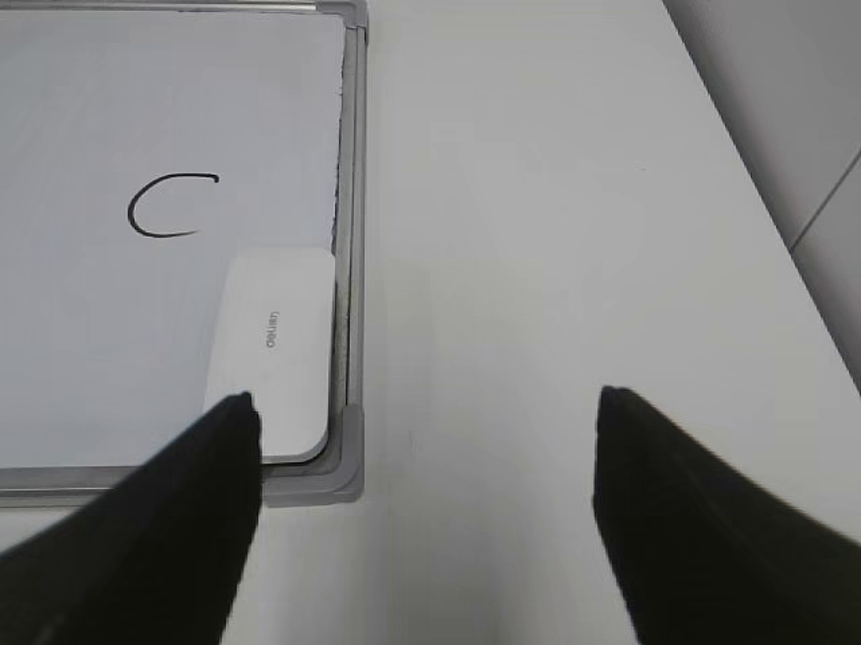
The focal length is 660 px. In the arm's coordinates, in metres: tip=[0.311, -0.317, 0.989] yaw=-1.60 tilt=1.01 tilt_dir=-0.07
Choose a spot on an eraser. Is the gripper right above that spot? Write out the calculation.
Eraser: at (272, 350)
Going straight down, the gripper lands at: (389, 618)
Gap right in the picture ≈ -0.066 m
Gap up in the picture ≈ 0.129 m
Picture right, in the arm's axes = (cos(yaw), sin(yaw)) = (cos(-1.60), sin(-1.60)) = (-0.029, -1.000)
Picture up, in the arm's axes = (-sin(yaw), cos(yaw)) = (1.000, -0.029)
Move = gap right × picture right + gap up × picture up = -0.066 × (-0.029, -1.000) + 0.129 × (1.000, -0.029) = (0.131, 0.062) m
New position = tip + move = (0.311, -0.317) + (0.131, 0.062) = (0.442, -0.255) m
Length of the move = √(0.131² + 0.062²) = 0.145 m
Lined up (within 0.02 m)? 0.145 ≥ 0.02, so no
